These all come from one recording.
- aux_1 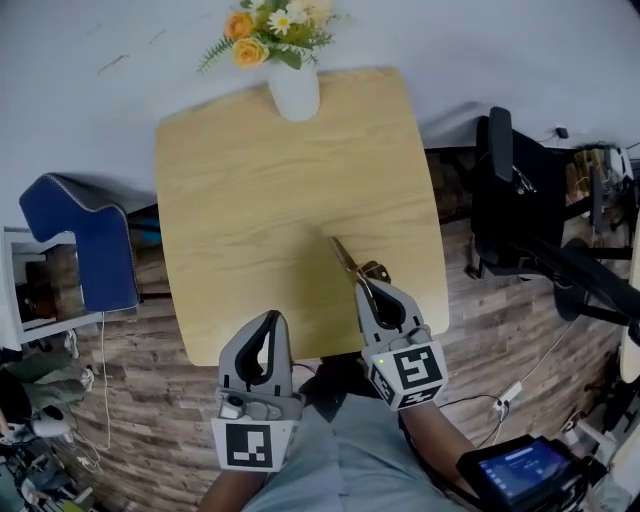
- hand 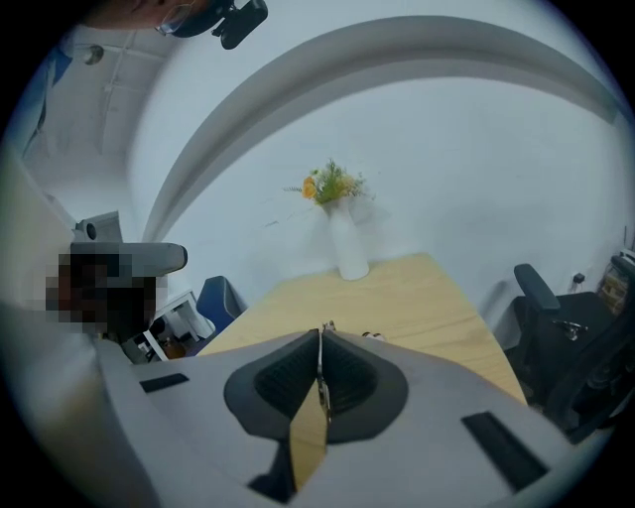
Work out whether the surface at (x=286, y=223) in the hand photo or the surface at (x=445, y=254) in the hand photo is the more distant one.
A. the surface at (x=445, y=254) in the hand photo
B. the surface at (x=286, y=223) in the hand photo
B.
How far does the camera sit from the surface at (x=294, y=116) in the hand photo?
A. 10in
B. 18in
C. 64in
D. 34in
B.
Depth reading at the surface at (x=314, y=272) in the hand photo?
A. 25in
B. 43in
A.
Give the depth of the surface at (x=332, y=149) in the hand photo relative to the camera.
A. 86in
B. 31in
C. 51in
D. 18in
D.
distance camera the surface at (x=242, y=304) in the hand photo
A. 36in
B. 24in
A.
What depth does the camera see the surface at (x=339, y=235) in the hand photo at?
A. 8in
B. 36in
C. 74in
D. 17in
D.
